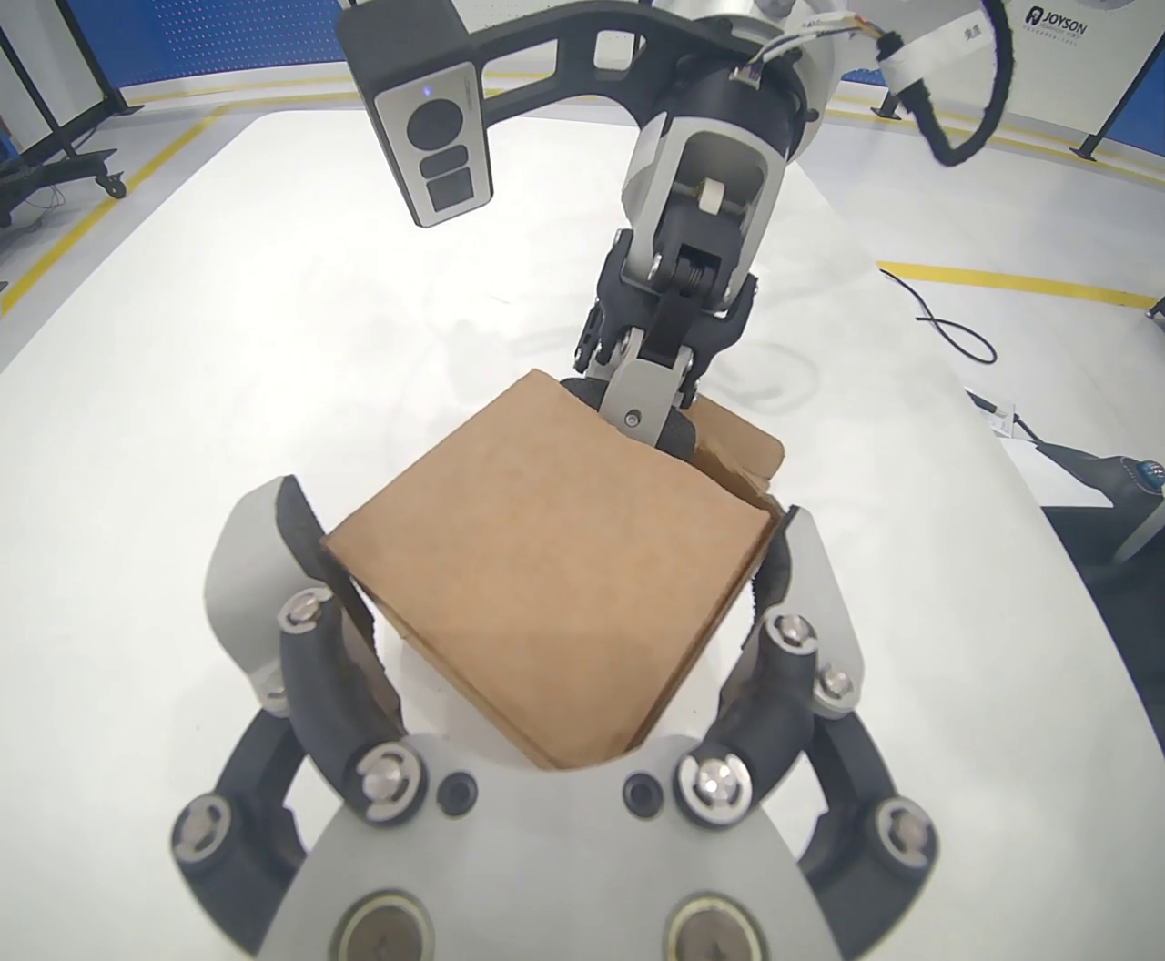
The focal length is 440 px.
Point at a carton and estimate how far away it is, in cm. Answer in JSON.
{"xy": [546, 545], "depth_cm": 10.2}
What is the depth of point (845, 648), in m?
0.084
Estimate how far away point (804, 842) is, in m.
0.135
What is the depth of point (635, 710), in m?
0.086
